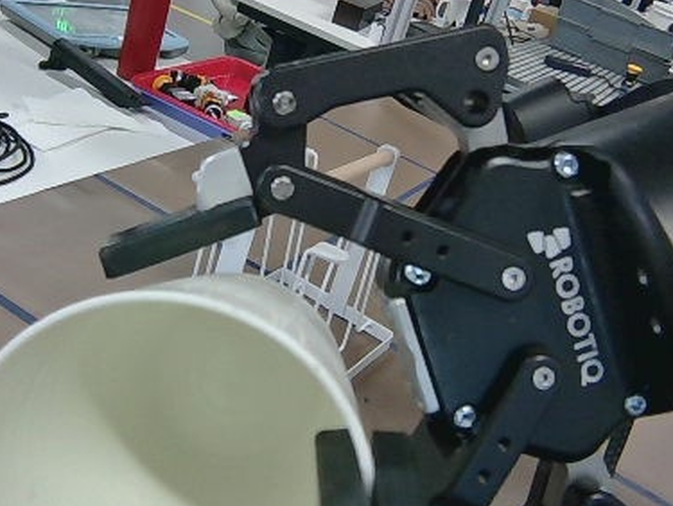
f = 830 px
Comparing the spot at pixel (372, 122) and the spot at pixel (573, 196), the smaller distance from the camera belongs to the spot at pixel (573, 196).
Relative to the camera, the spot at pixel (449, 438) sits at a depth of 8in.
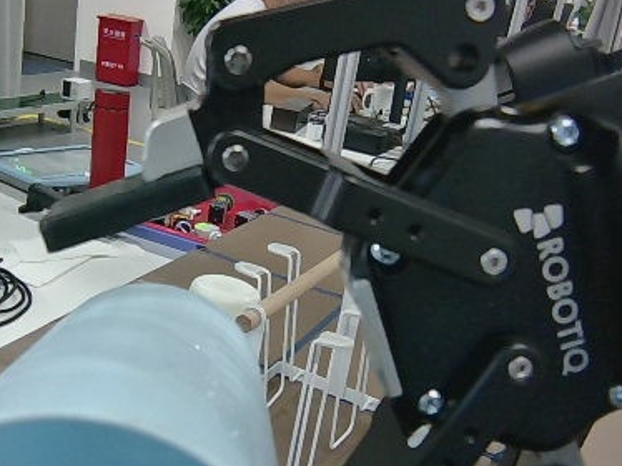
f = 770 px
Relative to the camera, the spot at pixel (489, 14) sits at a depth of 6in.
